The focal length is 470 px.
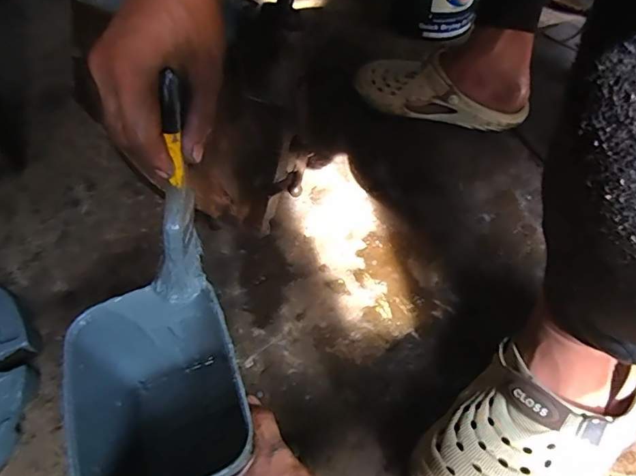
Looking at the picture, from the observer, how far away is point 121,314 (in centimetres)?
40.6

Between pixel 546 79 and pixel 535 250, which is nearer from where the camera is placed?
pixel 535 250

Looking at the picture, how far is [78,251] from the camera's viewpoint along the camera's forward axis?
24.69 inches

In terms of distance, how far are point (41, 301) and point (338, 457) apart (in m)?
0.403

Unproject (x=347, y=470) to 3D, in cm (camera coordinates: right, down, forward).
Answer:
(2.8, 21.7, 45.7)

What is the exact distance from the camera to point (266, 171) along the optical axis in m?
0.494

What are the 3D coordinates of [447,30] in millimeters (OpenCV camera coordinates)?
(247, -396, 872)

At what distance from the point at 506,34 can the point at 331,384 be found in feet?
1.644

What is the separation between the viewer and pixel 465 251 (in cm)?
60.1

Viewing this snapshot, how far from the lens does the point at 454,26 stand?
2.847 feet

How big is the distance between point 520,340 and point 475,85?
0.387 metres

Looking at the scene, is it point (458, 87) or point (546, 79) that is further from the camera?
point (546, 79)

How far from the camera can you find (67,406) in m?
0.352

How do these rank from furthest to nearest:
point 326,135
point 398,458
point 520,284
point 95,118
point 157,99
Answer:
point 326,135, point 95,118, point 520,284, point 398,458, point 157,99

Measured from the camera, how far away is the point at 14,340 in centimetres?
52.6

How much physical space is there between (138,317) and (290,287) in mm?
205

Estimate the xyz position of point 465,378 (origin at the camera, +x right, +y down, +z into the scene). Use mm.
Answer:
(154, 146, 501)

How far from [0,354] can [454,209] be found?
556 millimetres

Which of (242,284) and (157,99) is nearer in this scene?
(157,99)

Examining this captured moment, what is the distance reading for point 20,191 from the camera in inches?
27.68

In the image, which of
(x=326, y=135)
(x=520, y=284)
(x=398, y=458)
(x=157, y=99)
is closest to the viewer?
(x=157, y=99)

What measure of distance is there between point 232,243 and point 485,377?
0.339 meters

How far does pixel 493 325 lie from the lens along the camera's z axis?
0.533 metres
